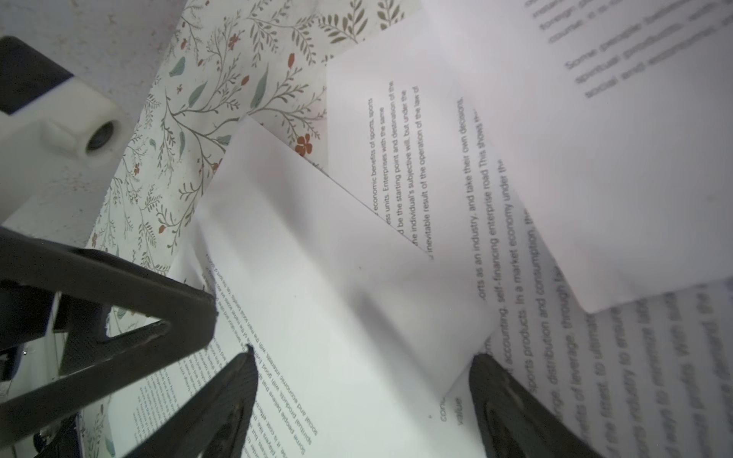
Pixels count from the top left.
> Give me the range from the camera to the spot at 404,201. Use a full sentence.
From the viewpoint of this photo, the spot at 404,201 is 121 mm away.
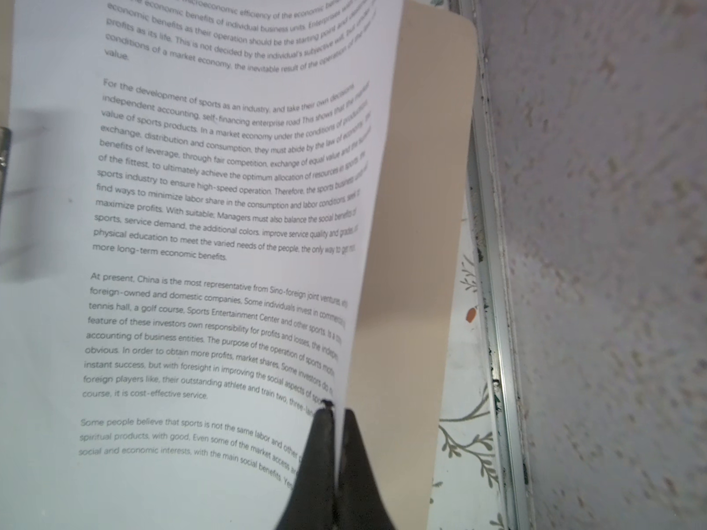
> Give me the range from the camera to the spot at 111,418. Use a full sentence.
From the viewpoint of this photo, the spot at 111,418 is 131 mm away.
